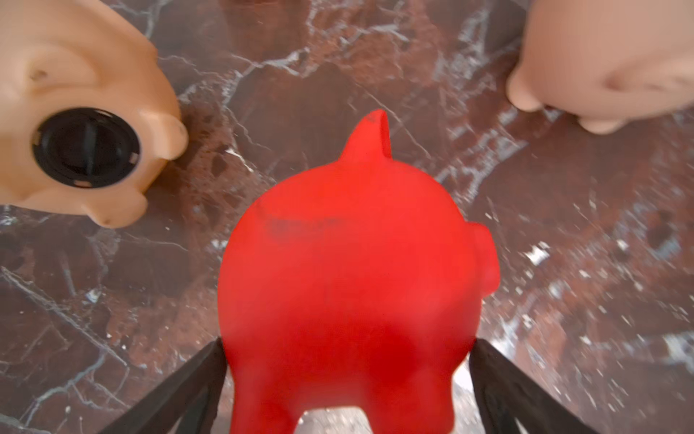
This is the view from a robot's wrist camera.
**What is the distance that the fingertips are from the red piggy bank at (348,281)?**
About 0.033 meters from the red piggy bank at (348,281).

